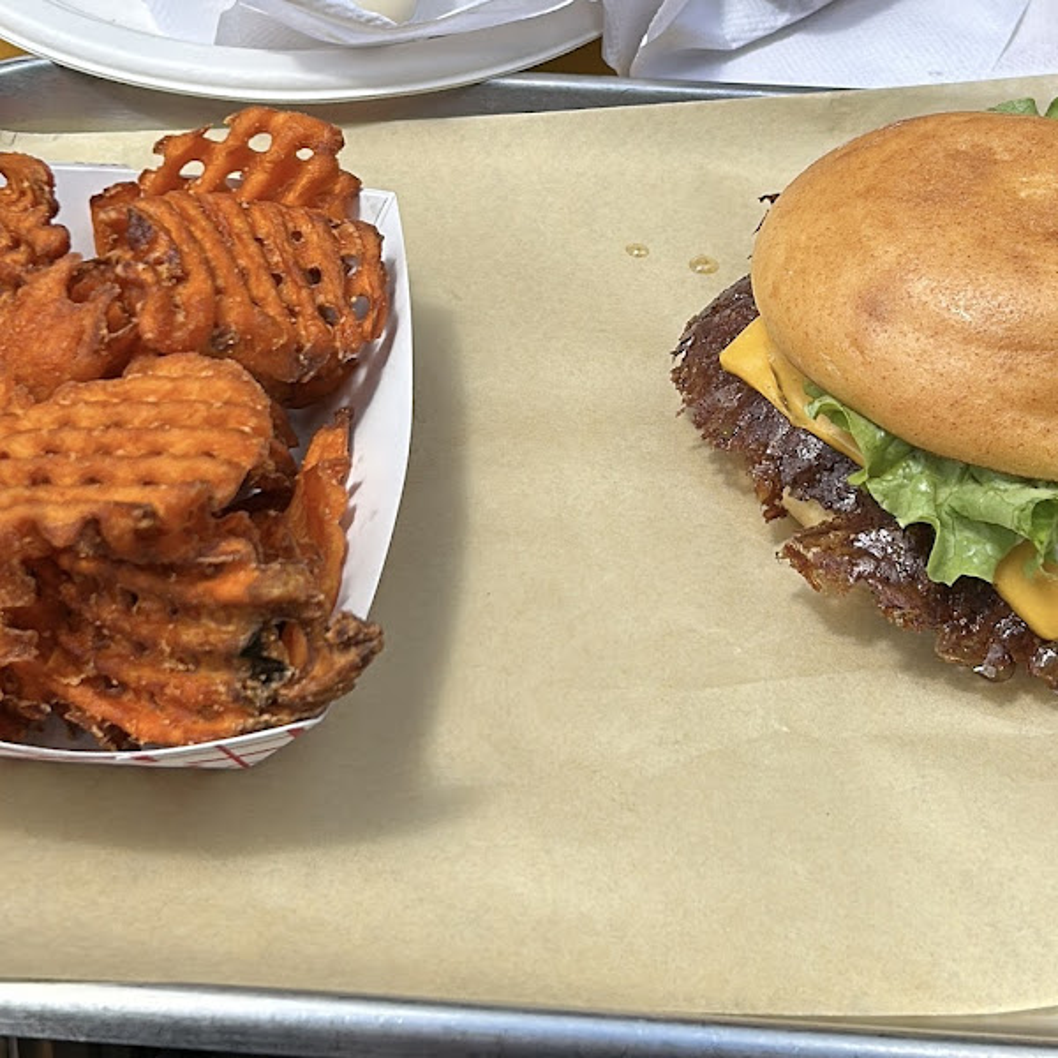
Question: depth from camera for the waffle fry at column 249, row 283
Answer: about 45.8 centimetres

Question: What would a ruler say the waffle fry at column 249, row 283 is, lengthwise?
Answer: about 6.6 centimetres

